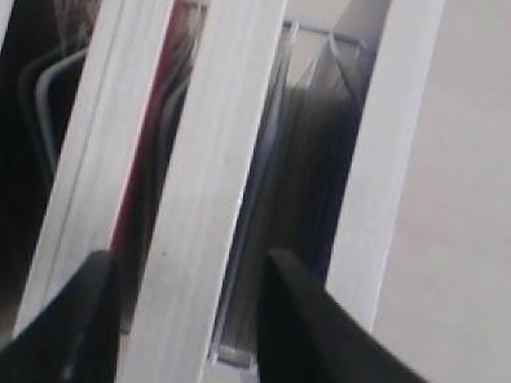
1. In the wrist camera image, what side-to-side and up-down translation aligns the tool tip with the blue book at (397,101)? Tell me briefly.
0.046 metres right and 0.027 metres up in the gripper's frame.
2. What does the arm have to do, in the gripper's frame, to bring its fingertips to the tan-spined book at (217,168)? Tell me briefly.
That's 0.006 metres right, 0.013 metres up and 0.029 metres forward.
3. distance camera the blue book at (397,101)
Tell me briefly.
The blue book at (397,101) sits about 0.143 metres away.
